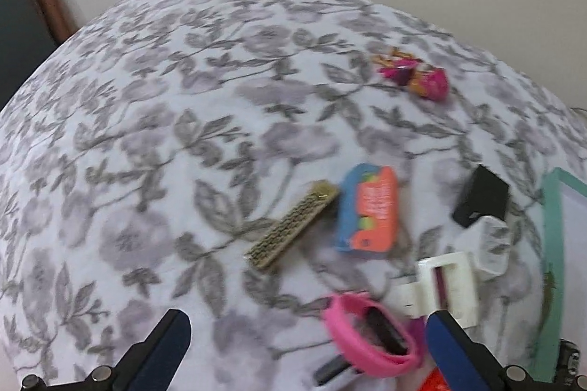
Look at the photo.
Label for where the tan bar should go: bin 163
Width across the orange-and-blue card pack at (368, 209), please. 4.4 cm.
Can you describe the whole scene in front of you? I see a surface covered with a pale cloth printed with grey flowers and leaves. Various small items are scattered on it, including a tan textured bar, a blue and orange item, a black block, a white object and a pink ring-shaped object. A white item with a teal rim is partly in view at the right, and dark gripper parts show along the bottom edge.
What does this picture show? It shows a handful of small colourful objects lying on a floral cloth, with dark gripper parts at the bottom of the view.
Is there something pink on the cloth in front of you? Yes, there is something pink on the cloth.
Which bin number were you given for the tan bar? Bin 163
